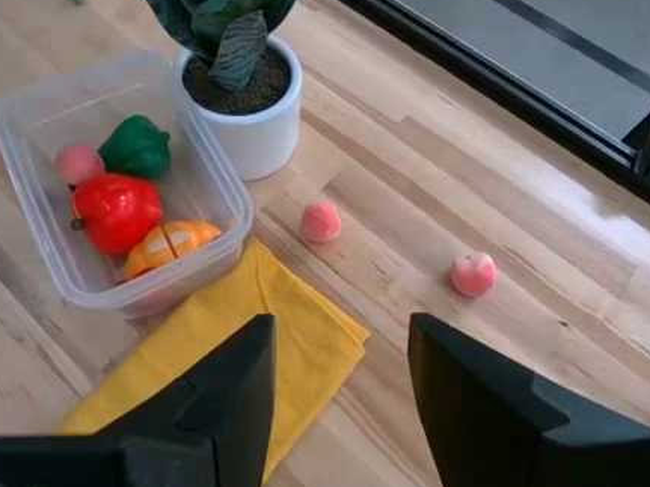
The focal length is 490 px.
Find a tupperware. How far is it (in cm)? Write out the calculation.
Pixel: (23, 116)
Edges: (68, 72), (180, 297)
Size in the image = √((180 - 68)² + (297 - 72)²) = 251 px
True size ≈ 17.4 cm
Depth = focal length × true size / size in the image = 490 × 17.4 / 251 = 34.0 cm
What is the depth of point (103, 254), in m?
0.361
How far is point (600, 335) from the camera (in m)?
0.365
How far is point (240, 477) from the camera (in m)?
0.072
